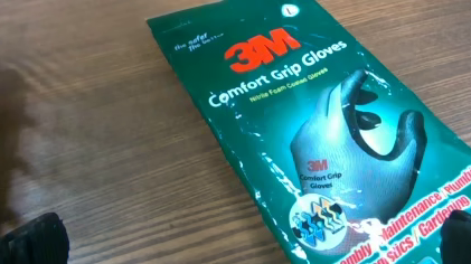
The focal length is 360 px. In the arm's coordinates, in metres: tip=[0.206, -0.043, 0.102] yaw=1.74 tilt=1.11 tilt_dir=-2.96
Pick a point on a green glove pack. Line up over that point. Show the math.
Green glove pack: pixel (358, 170)
Spot straight below the gripper: below the picture
Error right in the picture ≈ 0.058 m
Error up in the picture ≈ 0.069 m
Picture right, in the arm's axes = (cos(yaw), sin(yaw)) = (cos(1.74), sin(1.74)) = (-0.168, 0.986)
Picture up, in the arm's axes = (-sin(yaw), cos(yaw)) = (-0.986, -0.168)
Move = error right · picture right + error up · picture up = 0.058 · (-0.168, 0.986) + 0.069 · (-0.986, -0.168) = (-0.078, 0.046) m
Target = tip + move = (0.206, -0.043) + (-0.078, 0.046) = (0.128, 0.003) m
Length of the move = √((-0.078)² + 0.046²) = 0.091 m
Lined up before moving (within 0.02 m)? 0.091 ≥ 0.02, so no
